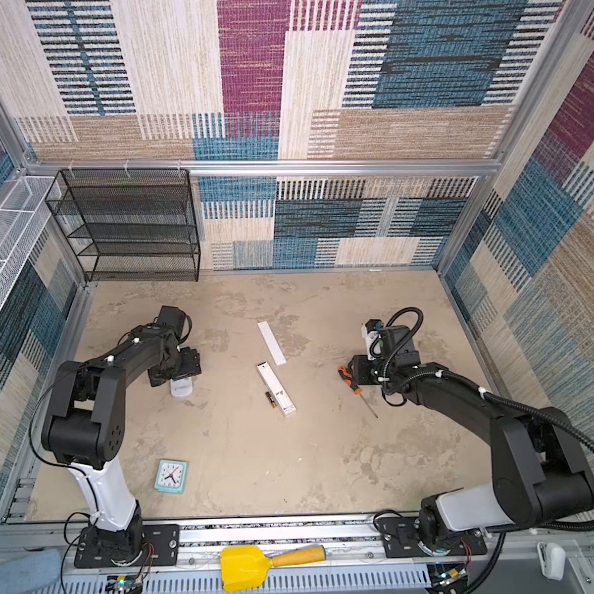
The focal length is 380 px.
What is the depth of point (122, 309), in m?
1.14
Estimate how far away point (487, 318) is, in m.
1.06
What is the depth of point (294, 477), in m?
0.83
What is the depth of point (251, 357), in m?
1.04
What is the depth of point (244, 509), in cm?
78.9
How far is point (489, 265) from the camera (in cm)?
104.8
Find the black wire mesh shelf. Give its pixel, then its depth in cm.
(122, 224), 112.9 cm
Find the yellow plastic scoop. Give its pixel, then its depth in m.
(243, 569), 0.712 m
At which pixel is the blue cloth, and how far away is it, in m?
(20, 572), 0.685 m
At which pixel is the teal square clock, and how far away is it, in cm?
(171, 474), 81.4 cm
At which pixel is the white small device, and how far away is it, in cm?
(552, 558), 70.4 cm
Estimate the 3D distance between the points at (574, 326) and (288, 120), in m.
0.77
